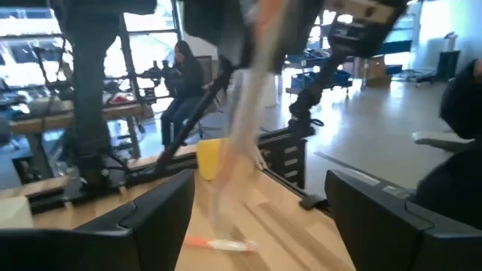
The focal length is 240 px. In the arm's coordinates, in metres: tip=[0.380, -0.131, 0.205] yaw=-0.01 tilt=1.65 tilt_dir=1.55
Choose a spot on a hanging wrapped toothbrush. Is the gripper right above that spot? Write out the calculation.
Hanging wrapped toothbrush: pixel (245, 128)
Where the gripper would land: (265, 180)
Error right in the picture: about -0.007 m
Error up in the picture: about 0.006 m
Picture right, in the arm's axes = (cos(yaw), sin(yaw)) = (cos(-0.01), sin(-0.01)) = (1.000, -0.010)
Picture up, in the arm's axes = (-sin(yaw), cos(yaw)) = (0.010, 1.000)
Move = error right * picture right + error up * picture up = -0.007 * (1.000, -0.010) + 0.006 * (0.010, 1.000) = (-0.007, 0.006) m
Target = tip + move = (0.380, -0.131) + (-0.007, 0.006) = (0.373, -0.125) m
Length of the move = sqrt((-0.007)^2 + 0.006^2) = 0.009 m
Lined up (within 0.02 m)? 0.009 < 0.02, so yes
